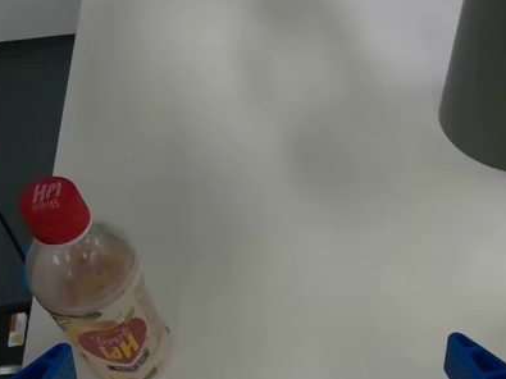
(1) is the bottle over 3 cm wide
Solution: Yes.
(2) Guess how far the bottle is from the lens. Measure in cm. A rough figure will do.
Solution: 29 cm.
